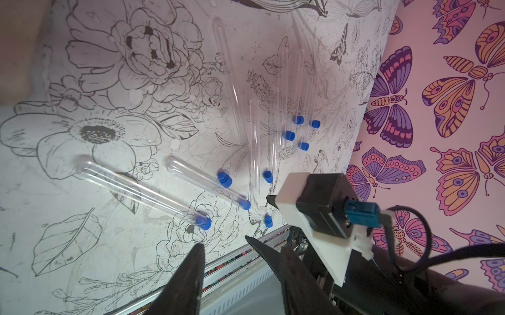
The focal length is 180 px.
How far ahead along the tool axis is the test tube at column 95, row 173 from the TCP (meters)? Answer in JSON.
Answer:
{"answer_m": 0.068}
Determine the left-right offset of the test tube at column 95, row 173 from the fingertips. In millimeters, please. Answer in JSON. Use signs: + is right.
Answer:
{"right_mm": -128}
